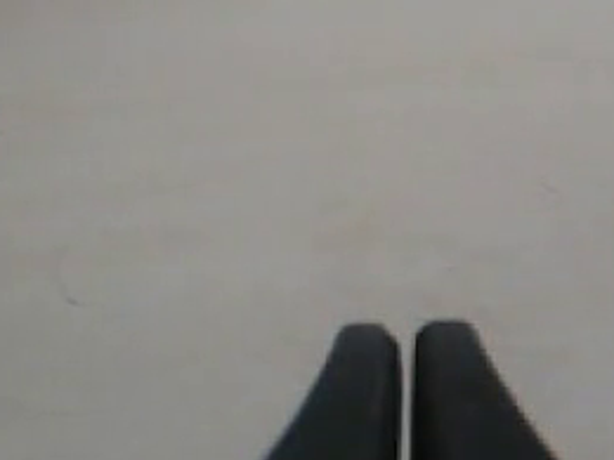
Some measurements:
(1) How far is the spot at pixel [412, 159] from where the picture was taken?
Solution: 42.7 cm
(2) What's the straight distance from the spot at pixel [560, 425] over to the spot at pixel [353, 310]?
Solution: 7.8 cm
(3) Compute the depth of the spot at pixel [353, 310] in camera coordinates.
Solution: 37.5 cm
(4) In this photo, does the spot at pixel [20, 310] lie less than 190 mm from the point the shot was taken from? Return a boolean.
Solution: false
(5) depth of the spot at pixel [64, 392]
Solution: 36.7 cm
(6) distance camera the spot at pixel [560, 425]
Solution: 32.9 cm
